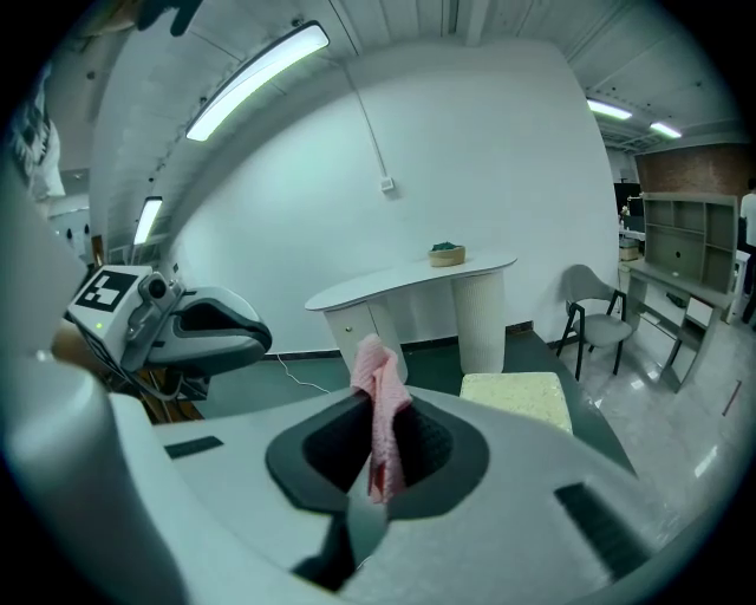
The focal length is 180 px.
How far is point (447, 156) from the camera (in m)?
0.97
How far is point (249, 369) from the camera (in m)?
1.94
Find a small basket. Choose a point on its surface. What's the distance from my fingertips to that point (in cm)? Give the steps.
Where the fingertips would meet: pixel (368, 380), depth ≈ 10.7 cm
Small basket: pixel (442, 257), depth ≈ 88.3 cm
Ahead = object depth - fingertip depth = 88.3 - 10.7 = 77.6 cm
Right of the fingertips ≈ 33.7 cm
Down from the fingertips ≈ -26.3 cm
Distance = sqrt(ahead^2 + right^2 + down^2) = sqrt(77.6^2 + 33.7^2 + (-26.3)^2) = 88.6 cm
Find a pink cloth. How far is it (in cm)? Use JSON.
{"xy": [373, 372], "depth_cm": 10.4}
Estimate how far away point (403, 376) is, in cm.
118.7
